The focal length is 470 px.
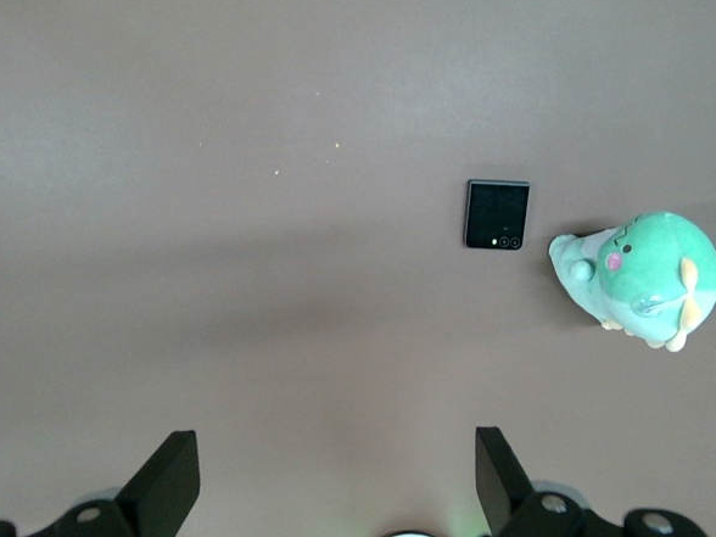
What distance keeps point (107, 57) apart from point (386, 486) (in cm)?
66.6

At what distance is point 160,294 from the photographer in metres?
0.622

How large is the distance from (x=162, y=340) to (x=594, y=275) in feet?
1.777

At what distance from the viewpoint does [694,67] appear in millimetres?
526

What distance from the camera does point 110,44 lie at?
21.71 inches

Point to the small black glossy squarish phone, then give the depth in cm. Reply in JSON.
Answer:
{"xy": [498, 214], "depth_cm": 56.8}

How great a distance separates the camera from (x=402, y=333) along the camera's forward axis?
2.034 ft

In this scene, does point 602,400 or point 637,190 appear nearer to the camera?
point 637,190

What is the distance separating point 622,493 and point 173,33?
0.849 metres

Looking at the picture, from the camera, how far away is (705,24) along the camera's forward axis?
51.5 centimetres

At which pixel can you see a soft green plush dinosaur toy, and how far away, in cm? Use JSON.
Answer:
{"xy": [639, 275], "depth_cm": 42.3}

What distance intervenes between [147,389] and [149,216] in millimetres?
242

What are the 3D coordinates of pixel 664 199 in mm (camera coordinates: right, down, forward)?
(375, -85, 563)

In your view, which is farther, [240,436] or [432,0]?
[240,436]

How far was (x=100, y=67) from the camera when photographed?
55.8cm

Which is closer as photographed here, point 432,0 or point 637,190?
point 432,0

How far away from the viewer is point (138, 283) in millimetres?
620

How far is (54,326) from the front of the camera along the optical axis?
0.640 meters

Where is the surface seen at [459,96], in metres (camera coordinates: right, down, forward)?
(0.119, -0.201, 0.547)
